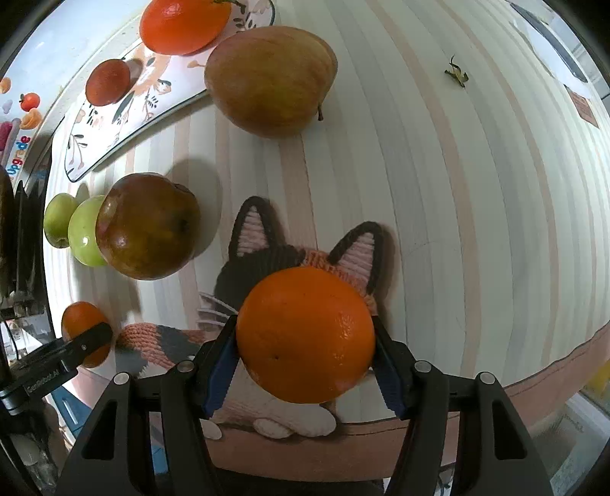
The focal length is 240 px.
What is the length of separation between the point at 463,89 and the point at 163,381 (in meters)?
0.23

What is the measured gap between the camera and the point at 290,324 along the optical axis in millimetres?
83

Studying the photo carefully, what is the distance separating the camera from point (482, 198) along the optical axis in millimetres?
106

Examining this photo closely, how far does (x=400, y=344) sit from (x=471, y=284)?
0.208 ft

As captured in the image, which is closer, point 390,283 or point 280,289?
point 280,289

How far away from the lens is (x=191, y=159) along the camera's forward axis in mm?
139

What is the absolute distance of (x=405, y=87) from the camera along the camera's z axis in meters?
0.11

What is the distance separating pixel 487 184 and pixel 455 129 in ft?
0.13

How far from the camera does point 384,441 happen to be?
0.400 feet

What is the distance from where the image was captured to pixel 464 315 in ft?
0.36

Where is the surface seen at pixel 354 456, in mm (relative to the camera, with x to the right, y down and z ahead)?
(37, 146, 126)

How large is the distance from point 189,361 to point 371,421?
0.12m

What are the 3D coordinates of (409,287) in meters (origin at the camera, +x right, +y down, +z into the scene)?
(0.057, 0.015, 0.117)

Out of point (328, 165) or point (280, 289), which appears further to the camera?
point (328, 165)

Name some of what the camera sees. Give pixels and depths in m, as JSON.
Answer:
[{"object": "table", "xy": [477, 198], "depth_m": 0.107}]

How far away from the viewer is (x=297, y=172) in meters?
0.13

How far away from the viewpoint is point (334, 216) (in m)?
0.12

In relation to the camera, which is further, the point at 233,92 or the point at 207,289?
the point at 207,289
